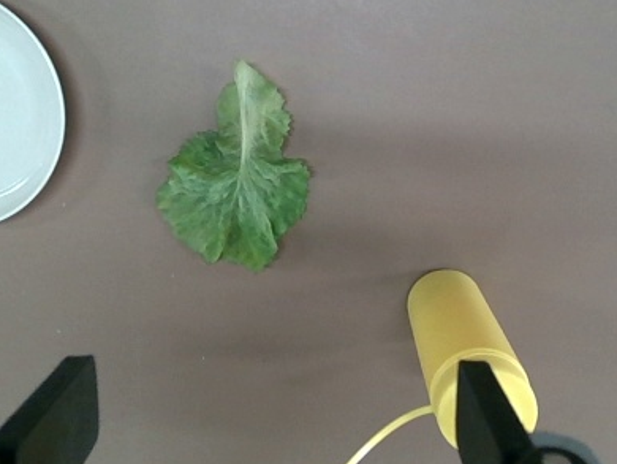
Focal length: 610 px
Question: how much further forward from the jaw tips to the leaf @ (x=233, y=193)
No need to be exact.
Answer: 13 inches.

Question: In order to align with the leaf @ (x=233, y=193), should the arm translate left or right?
Answer: Left.

